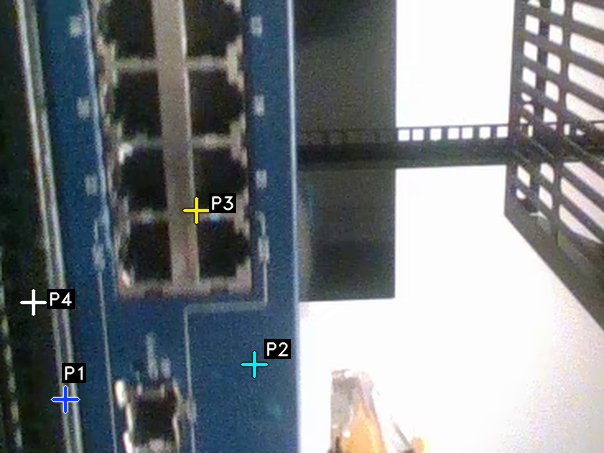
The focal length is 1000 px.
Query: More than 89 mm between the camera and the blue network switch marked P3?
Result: yes
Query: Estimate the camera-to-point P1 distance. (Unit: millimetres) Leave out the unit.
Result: 193
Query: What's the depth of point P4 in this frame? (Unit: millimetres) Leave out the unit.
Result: 186
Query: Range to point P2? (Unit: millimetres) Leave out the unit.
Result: 205
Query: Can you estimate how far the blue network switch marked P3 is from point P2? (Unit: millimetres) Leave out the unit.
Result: 35
